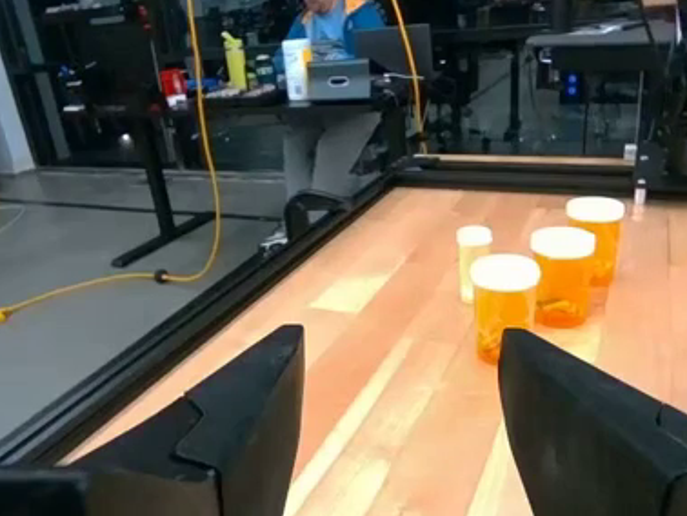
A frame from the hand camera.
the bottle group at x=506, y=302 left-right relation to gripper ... Right
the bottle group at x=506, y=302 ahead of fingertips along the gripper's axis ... 9.9 inches
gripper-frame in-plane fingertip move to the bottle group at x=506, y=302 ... 3.5 inches to the right and 4.1 inches down
